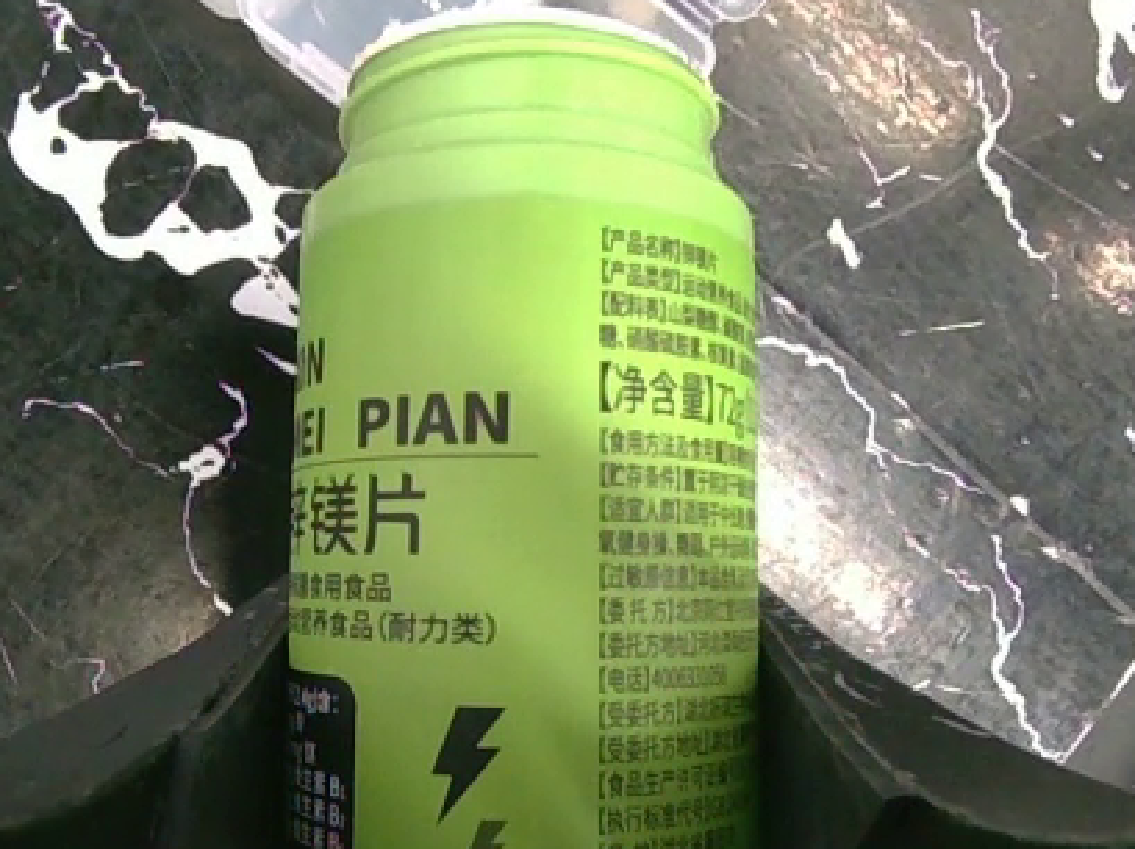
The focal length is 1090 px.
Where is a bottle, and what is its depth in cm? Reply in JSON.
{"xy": [523, 636], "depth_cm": 9.2}
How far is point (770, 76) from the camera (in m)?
0.175
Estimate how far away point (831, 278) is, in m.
0.178
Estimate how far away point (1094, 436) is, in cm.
18.6
